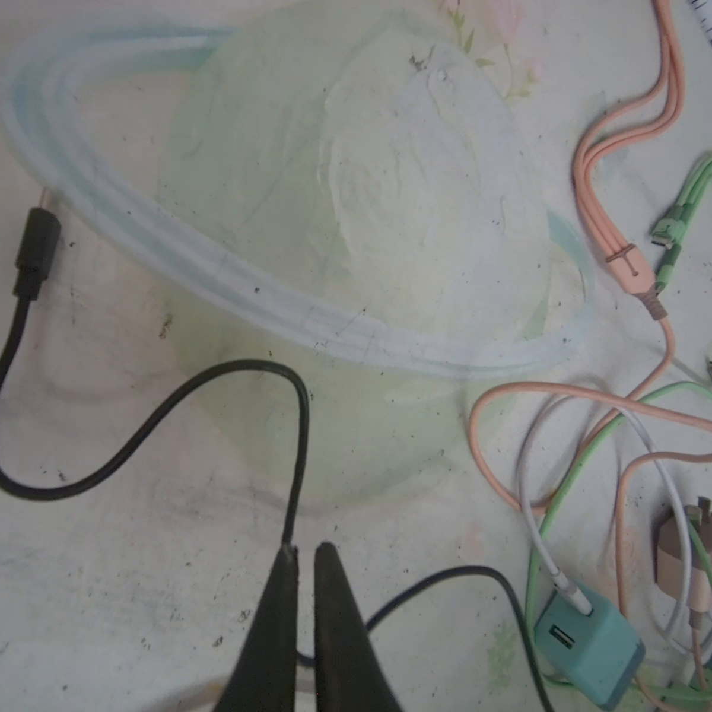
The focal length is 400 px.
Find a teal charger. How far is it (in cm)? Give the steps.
Pixel: (593, 646)
Opposite edges: (563, 674), (619, 610)
Apparent size = √((619 − 563)² + (674 − 610)²) = 85 px
Real size ≈ 4.1 cm
Depth = focal length × real size / apparent size = 400 × 4.1 / 85 = 19.3 cm
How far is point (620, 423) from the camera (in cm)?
24.6
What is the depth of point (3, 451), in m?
0.116
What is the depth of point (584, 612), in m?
0.203
